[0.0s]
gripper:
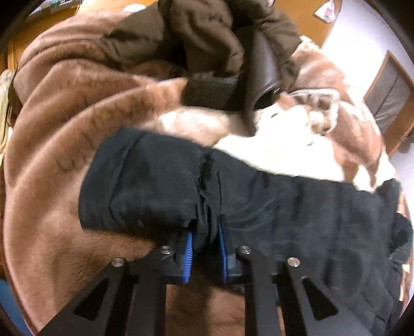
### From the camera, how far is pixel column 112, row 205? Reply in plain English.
Seen from the camera, pixel column 112, row 205 lies at a depth of 8.6 cm.

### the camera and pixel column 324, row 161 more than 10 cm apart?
Yes.

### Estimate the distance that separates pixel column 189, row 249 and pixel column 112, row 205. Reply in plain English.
A string stretched from pixel column 189, row 249 to pixel column 112, row 205 would measure 5.4 cm.

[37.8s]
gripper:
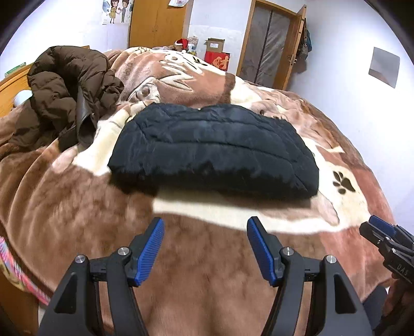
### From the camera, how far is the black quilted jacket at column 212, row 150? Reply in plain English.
From the viewpoint of this photo, the black quilted jacket at column 212, row 150 is 29.5 cm away.

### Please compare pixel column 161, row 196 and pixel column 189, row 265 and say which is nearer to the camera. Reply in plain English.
Looking at pixel column 161, row 196 and pixel column 189, row 265, the camera sits closer to pixel column 189, row 265.

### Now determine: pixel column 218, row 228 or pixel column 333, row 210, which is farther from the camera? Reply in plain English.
Looking at pixel column 218, row 228 and pixel column 333, row 210, the one further back is pixel column 333, row 210.

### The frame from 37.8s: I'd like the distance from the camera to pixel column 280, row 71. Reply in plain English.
The range from the camera to pixel column 280, row 71 is 203.2 cm.

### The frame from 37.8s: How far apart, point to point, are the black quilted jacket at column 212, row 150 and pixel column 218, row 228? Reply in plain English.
In the real scene, the black quilted jacket at column 212, row 150 and pixel column 218, row 228 are separated by 14.7 cm, point to point.

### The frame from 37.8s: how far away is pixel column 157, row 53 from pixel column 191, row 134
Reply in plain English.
Measured in 3D, the distance from pixel column 191, row 134 to pixel column 157, row 53 is 57.7 cm.

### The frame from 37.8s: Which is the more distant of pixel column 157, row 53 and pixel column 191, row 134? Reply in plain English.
Ranking pixel column 157, row 53 and pixel column 191, row 134 by depth, the farther comes out as pixel column 157, row 53.

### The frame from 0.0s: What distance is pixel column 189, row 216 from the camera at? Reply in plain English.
Pixel column 189, row 216 appears at a camera distance of 8.8 cm.

